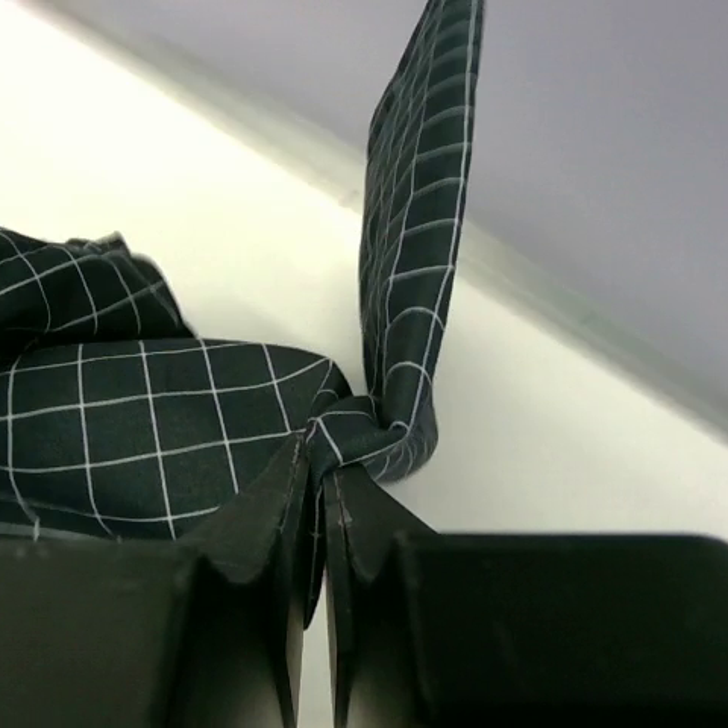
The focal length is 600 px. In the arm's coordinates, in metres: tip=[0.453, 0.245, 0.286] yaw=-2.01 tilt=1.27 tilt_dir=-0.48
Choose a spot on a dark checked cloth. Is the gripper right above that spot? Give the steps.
Dark checked cloth: at (102, 425)
Spot straight below the gripper: (264, 557)
Gap right in the picture ≈ -0.093 m
Gap up in the picture ≈ 0.055 m
Picture right, in the arm's axes = (cos(yaw), sin(yaw)) = (cos(-2.01), sin(-2.01)) = (-0.425, -0.905)
Picture up, in the arm's axes = (-sin(yaw), cos(yaw)) = (0.905, -0.425)
Move = gap right × picture right + gap up × picture up = -0.093 × (-0.425, -0.905) + 0.055 × (0.905, -0.425) = (0.089, 0.061) m
New position = tip + move = (0.453, 0.245) + (0.089, 0.061) = (0.542, 0.306) m
Length of the move = √(0.089² + 0.061²) = 0.108 m
Lined up (within 0.02 m)? 0.108 ≥ 0.02, so no
